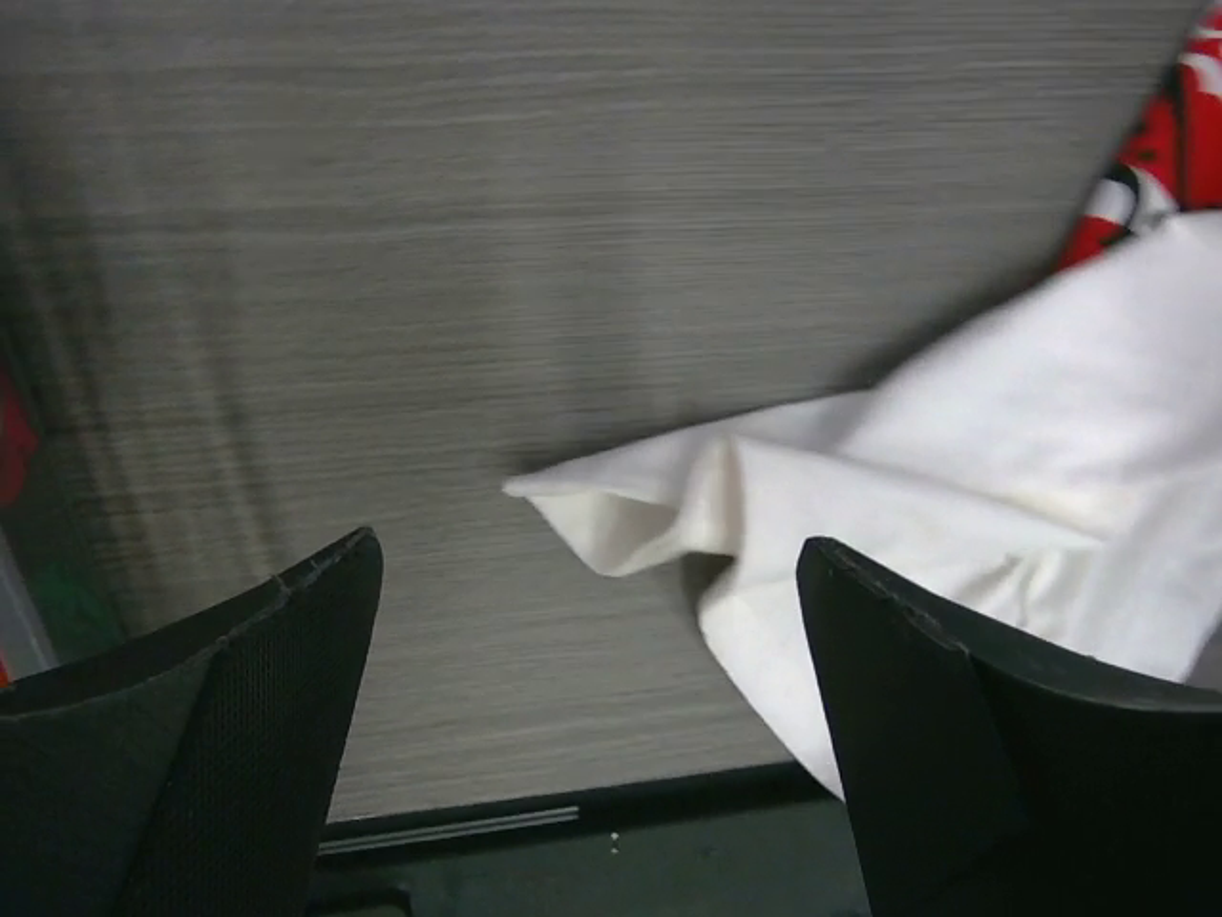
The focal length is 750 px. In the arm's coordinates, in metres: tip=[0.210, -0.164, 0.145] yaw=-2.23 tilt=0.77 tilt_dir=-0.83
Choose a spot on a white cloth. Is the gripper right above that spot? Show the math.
White cloth: pixel (1028, 472)
Going straight down, the gripper lands at: (542, 472)
Offset right in the picture ≈ 0.186 m
Offset up in the picture ≈ -0.002 m
Picture right, in the arm's axes = (cos(yaw), sin(yaw)) = (cos(-2.23), sin(-2.23)) = (-0.612, -0.790)
Picture up, in the arm's axes = (-sin(yaw), cos(yaw)) = (0.790, -0.612)
Move = offset right × picture right + offset up × picture up = 0.186 × (-0.612, -0.790) + (-0.002) × (0.790, -0.612) = (-0.115, -0.146) m
New position = tip + move = (0.210, -0.164) + (-0.115, -0.146) = (0.095, -0.310) m
Distance to move = √((-0.115)² + (-0.146)²) = 0.186 m
Lined up (within 0.02 m)? 0.186 ≥ 0.02, so no
